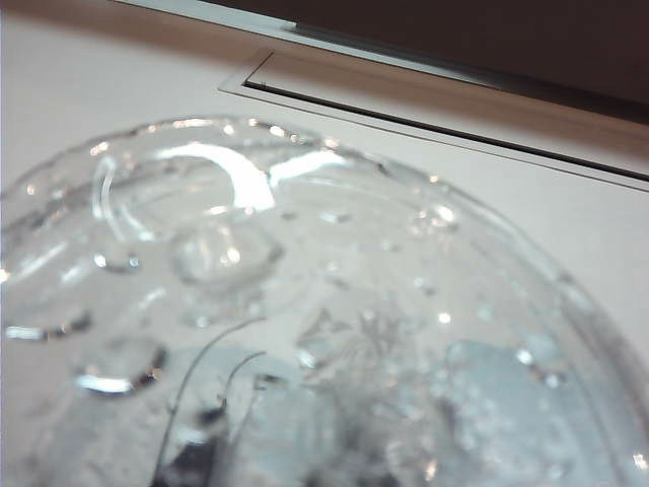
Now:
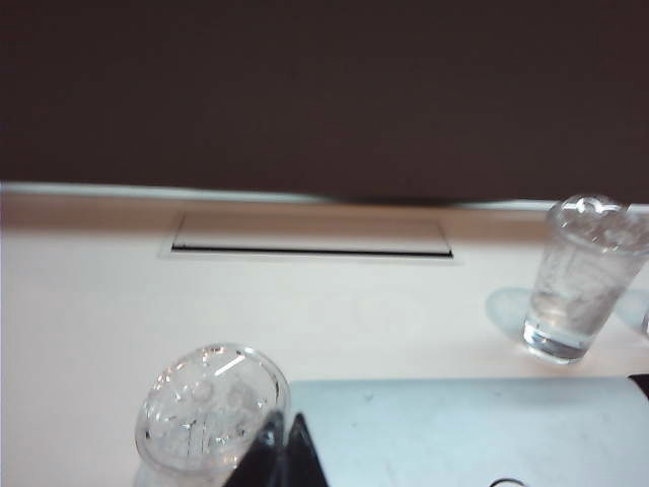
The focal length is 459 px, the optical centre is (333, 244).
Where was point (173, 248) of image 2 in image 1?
[245, 84]
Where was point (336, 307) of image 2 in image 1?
[518, 227]
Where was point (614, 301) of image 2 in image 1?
out of view
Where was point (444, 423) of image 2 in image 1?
out of view
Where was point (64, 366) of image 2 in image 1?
[2, 201]
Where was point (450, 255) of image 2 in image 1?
out of view
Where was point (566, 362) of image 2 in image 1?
out of view
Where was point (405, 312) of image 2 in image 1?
out of view
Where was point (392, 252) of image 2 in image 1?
[606, 168]
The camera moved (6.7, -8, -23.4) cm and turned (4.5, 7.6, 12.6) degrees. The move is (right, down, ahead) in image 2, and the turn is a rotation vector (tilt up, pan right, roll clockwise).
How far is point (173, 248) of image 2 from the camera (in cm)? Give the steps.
Same point in image 1: (245, 84)
Lens distortion: small
Corrected for the turn = (245, 84) rotated by (-4.5, -7.6, -12.6) degrees = (153, 148)
Parallax in y = 148 - 248 = -100 px
Pixels from centre = 148 - 244 = -96 px
Depth = (focal length * move down - pixels from centre * move ahead) / parallax = (459 * (-8) - (-96) * (-23.4)) / (-100) = (-3672 - 2246.4) / (-100) = -5918.4 / (-100) = 59.2 cm
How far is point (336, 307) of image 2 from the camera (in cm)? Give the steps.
Same point in image 1: (518, 227)
Lens distortion: small
Corrected for the turn = (518, 227) rotated by (-4.5, -7.6, -12.6) degrees = (447, 231)
Parallax in x = 447 - 336 = 111 px
Pixels from centre = 447 - 333 = 114 px
Depth = (focal length * move right - pixels from centre * move ahead) / parallax = (459 * 6.7 - 114 * (-23.4)) / 111 = (3075.3 - (-2667.6)) / 111 = 5742.9 / 111 = 51.7 cm
